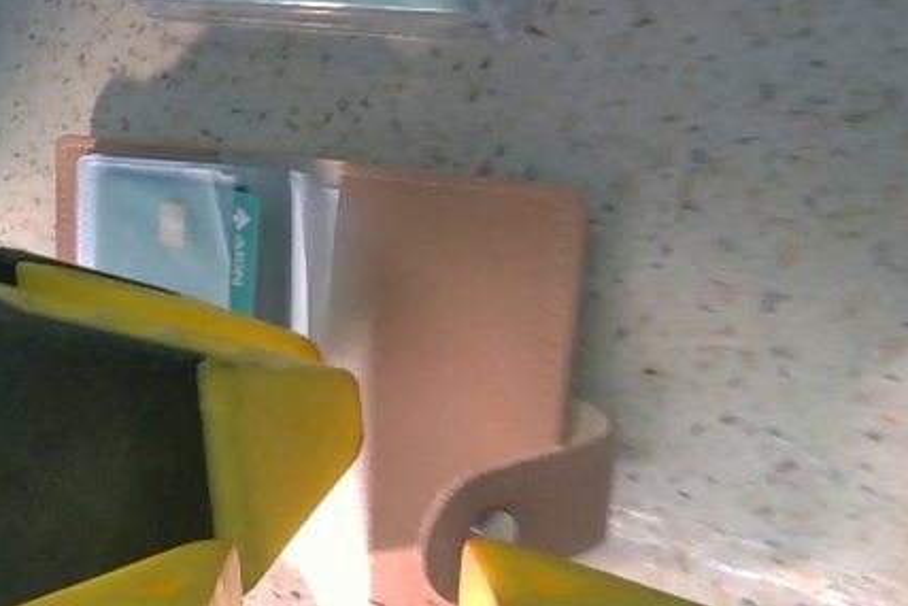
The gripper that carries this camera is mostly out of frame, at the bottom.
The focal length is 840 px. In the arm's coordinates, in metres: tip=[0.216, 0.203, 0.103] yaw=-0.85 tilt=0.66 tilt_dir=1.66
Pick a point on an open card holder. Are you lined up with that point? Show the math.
Open card holder: at (454, 313)
Spot straight below the gripper: (572, 416)
Offset right in the image ≈ -0.025 m
Offset up in the image ≈ 0.019 m
Image right, in the arm's axes = (cos(yaw), sin(yaw)) = (cos(-0.85), sin(-0.85)) = (0.660, -0.751)
Image up, in the arm's axes = (-sin(yaw), cos(yaw)) = (0.751, 0.660)
Move = offset right · image right + offset up · image up = -0.025 · (0.660, -0.751) + 0.019 · (0.751, 0.660) = (-0.002, 0.031) m
Target = tip + move = (0.216, 0.203) + (-0.002, 0.031) = (0.214, 0.234) m
Distance to move = √((-0.002)² + 0.031²) = 0.031 m
Lined up (within 0.02 m)? 0.031 ≥ 0.02, so no
